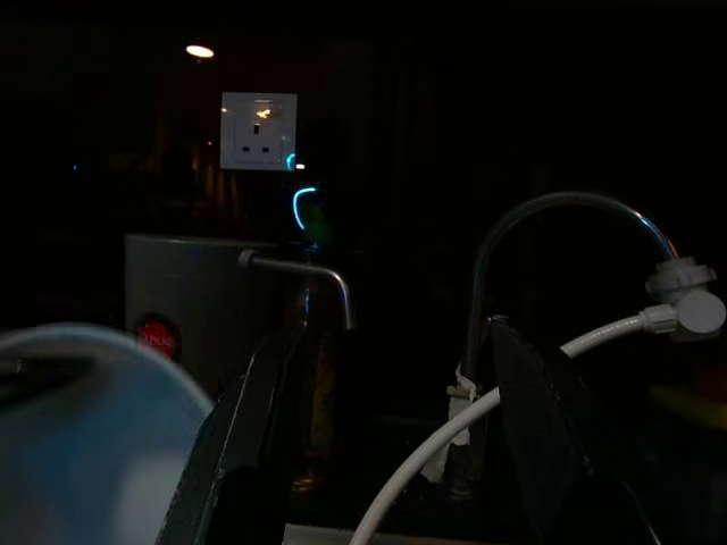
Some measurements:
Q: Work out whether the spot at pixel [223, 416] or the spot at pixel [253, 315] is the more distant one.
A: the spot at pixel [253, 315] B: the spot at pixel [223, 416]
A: A
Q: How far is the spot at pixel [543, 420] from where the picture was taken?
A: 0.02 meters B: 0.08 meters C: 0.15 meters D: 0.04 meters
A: B
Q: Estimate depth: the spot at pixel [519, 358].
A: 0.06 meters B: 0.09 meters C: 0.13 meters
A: B
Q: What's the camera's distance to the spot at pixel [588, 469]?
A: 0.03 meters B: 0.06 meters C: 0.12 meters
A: B
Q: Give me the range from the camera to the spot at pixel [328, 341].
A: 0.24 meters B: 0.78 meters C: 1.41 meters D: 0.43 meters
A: D
